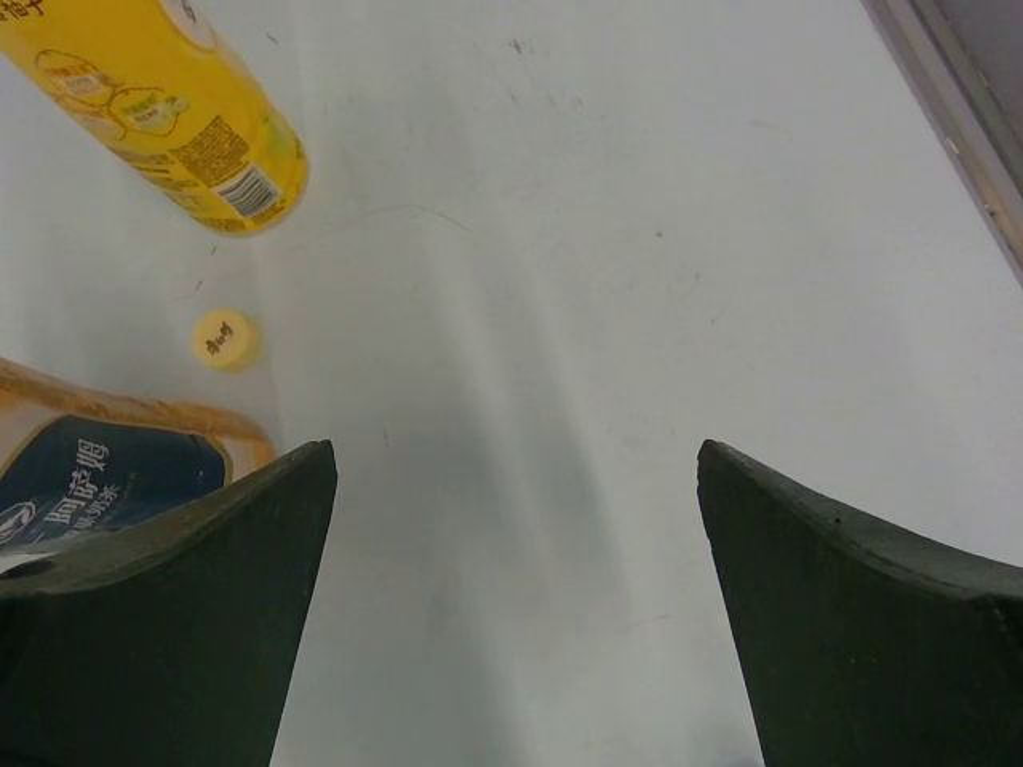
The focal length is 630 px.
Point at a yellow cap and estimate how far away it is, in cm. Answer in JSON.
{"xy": [222, 337], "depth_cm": 29.6}
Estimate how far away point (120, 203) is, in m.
0.327
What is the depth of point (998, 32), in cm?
30.6
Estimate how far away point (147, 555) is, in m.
0.083
